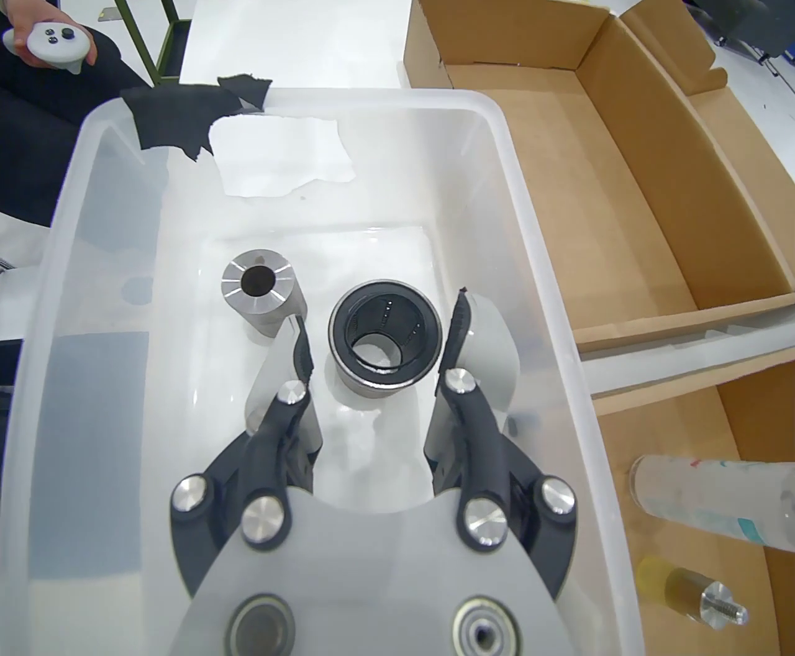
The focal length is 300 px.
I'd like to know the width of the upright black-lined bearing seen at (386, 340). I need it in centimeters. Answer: 5.0
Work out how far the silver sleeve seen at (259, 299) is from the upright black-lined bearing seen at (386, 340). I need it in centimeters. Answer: 7.8
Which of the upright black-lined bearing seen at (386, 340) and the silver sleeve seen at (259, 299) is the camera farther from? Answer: upright black-lined bearing
